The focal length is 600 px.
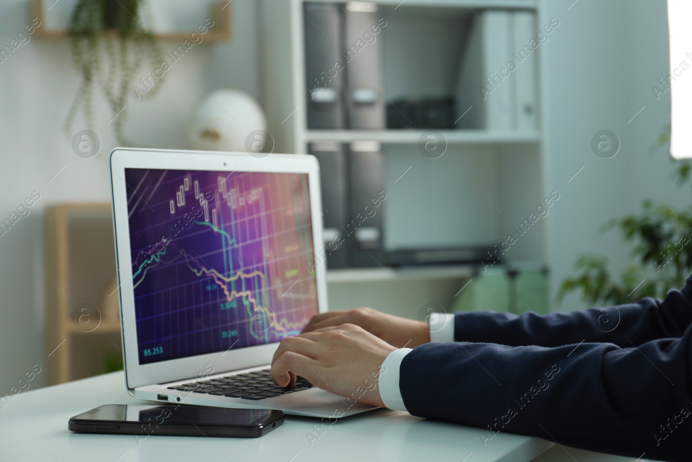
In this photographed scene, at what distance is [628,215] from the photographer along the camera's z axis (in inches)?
93.8

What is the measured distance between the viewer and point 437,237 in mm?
2377

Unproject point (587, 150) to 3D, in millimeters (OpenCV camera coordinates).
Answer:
(953, -316, 2389)

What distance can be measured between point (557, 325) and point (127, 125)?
5.56 feet

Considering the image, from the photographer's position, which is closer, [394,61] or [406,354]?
[406,354]

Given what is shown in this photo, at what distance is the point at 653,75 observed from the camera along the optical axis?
220cm

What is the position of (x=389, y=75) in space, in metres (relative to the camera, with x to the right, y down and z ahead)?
(0.17, -0.59, 2.30)

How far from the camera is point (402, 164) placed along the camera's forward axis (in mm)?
2303

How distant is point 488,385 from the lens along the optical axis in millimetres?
592

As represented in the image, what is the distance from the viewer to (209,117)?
1.94 meters

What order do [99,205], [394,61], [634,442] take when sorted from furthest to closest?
[394,61] → [99,205] → [634,442]

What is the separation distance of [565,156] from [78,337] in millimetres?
1906

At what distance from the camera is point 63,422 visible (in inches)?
26.5

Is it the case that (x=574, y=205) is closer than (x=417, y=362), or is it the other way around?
(x=417, y=362)

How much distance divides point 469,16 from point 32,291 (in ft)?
5.93

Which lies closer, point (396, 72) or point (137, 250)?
point (137, 250)

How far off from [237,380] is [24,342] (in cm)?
148

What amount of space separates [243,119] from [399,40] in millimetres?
736

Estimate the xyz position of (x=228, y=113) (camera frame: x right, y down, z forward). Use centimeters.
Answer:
(-38, -38, 194)

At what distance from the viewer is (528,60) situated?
213 centimetres

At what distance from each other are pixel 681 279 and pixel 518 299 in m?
0.51

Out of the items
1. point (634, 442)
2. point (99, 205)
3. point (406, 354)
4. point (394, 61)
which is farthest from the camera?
point (394, 61)

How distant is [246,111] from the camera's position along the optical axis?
1.97 metres
